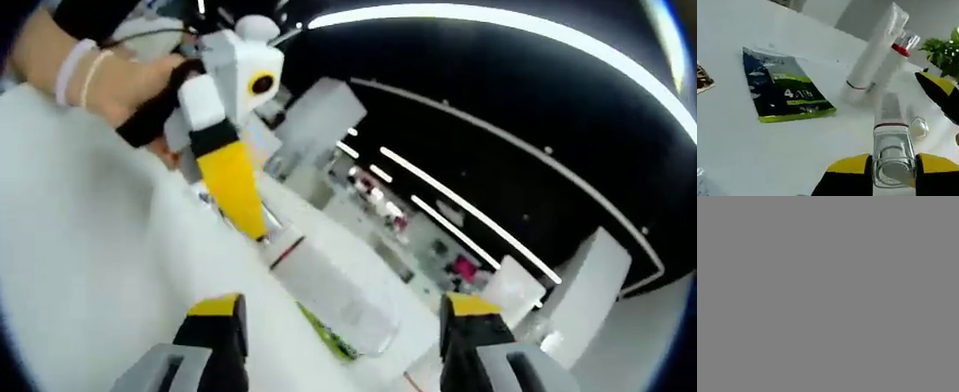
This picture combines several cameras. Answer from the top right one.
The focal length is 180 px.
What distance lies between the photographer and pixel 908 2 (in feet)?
7.193

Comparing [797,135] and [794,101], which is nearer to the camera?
[797,135]

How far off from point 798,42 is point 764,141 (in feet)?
1.144

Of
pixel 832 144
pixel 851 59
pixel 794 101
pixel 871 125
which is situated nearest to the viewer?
pixel 832 144

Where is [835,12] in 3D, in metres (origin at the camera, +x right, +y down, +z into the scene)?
(0.044, -1.263, 2.436)

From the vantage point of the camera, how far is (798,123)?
0.215 m

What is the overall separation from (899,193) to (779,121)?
159mm

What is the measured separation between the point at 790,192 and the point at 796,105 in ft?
0.402

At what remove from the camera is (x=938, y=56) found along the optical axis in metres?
0.759

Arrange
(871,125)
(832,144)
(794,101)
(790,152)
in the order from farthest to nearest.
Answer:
(871,125) > (794,101) > (832,144) > (790,152)

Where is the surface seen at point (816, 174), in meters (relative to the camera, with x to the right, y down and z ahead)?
(-0.016, 0.075, 0.164)

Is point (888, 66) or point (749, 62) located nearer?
point (749, 62)

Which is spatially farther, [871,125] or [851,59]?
[851,59]

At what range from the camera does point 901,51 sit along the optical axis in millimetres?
293

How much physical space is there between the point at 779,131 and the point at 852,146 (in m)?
0.093

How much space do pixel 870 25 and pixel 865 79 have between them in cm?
273.5

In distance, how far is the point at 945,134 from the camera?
1.274 feet

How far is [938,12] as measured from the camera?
1.877 m

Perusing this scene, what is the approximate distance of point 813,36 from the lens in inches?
23.28

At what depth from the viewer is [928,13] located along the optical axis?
1977 millimetres

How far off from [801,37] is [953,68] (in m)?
0.749

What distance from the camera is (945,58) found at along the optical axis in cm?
72.7

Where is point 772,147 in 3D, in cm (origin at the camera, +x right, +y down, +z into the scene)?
(-5.9, 4.9, 16.7)
